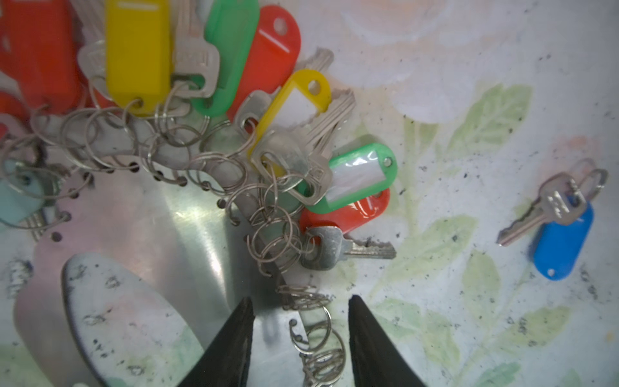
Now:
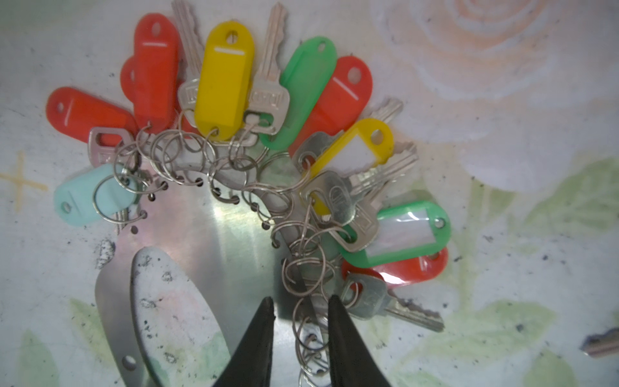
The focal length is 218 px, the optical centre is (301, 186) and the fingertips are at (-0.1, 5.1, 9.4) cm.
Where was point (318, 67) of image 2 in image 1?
[242, 18]
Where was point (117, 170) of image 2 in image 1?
[7, 168]
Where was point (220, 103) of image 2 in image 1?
[138, 68]
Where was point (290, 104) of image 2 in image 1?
[220, 62]
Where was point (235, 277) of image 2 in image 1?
[195, 265]
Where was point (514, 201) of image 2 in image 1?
[438, 131]
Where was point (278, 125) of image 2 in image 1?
[211, 86]
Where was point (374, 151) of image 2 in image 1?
[314, 102]
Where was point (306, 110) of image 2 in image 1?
[238, 68]
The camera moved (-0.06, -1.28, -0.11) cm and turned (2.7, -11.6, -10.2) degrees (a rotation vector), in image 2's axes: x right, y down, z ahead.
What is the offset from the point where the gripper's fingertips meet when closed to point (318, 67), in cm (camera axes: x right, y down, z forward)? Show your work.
In image 1: (242, 18)
Lens distortion: small
With the camera's turn undone = (242, 18) rotated by (-2.7, 11.6, 10.2) degrees = (316, 33)
Parallax in y = 33 − 67 = -34 px
Pixels from centre = 33 − 186 = -153 px
Depth = (focal length × move down − pixels from centre × move ahead) / parallax = (218 × (-1.28) − (-153) × (-0.11)) / (-34) = (-279.04 − 16.83) / (-34) = -295.87 / (-34) = 8.7 cm
Right of the camera ≈ 0.7 cm
Down from the camera ≈ -4.5 cm
Offset = (right, down, depth) − fingertips = (0.7, -4.5, 8.7) − (-0.1, 5.1, 9.4) = (0.8, -9.6, -0.7) cm
Between the fingers? no
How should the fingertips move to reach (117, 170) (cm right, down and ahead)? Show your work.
In image 1: (7, 168)
Lens distortion: small
With the camera's turn undone = (7, 168) rotated by (-2.7, 11.6, 10.2) degrees = (112, 143)
Parallax in y = 143 − 170 = -27 px
Pixels from centre = 143 − 186 = -43 px
Depth = (focal length × move down − pixels from centre × move ahead) / parallax = (218 × (-1.28) − (-43) × (-0.11)) / (-27) = (-279.04 − 4.73) / (-27) = -283.77 / (-27) = 10.5 cm
Right of the camera = (x − centre x) × depth / focal length = (117 − 301) × 10.5 / 218 = -8.9 cm
Down from the camera = (y − centre y) × depth / focal length = (170 − 186) × 10.5 / 218 = -0.8 cm
Offset = (right, down, depth) − fingertips = (-8.9, -0.8, 10.5) − (-0.1, 5.1, 9.4) = (-8.8, -5.9, 1.1) cm
Between the fingers? no
